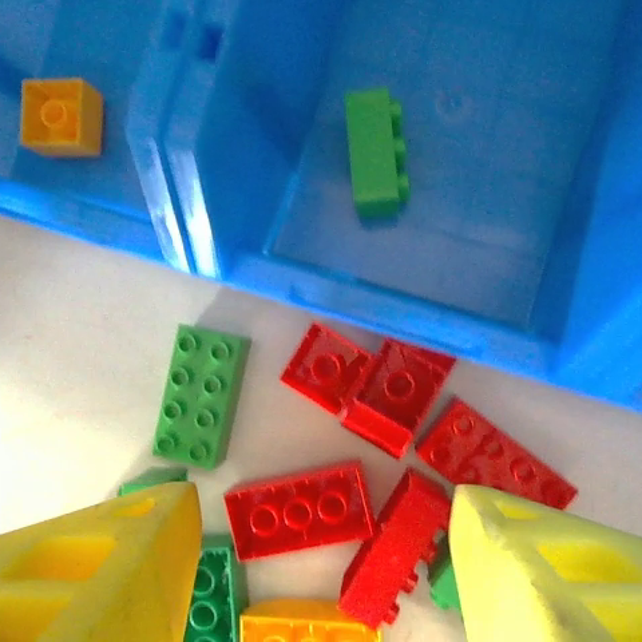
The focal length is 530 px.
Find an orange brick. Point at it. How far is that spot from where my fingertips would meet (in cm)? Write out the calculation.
Where the fingertips would meet: at (327, 509), depth ≈ 9.4 cm
Orange brick: at (60, 115), depth ≈ 25.3 cm
Forward = object depth − fingertip depth = 25.3 − 9.4 = 15.9 cm
Right of the fingertips ≈ -12.7 cm
Down from the fingertips ≈ -13.3 cm
Straight-line distance = √(forward² + right² + down²) = √(15.9² + (-12.7)² + (-13.3)²) = 24.3 cm
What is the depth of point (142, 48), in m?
0.270
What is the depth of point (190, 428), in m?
0.246
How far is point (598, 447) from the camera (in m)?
0.240
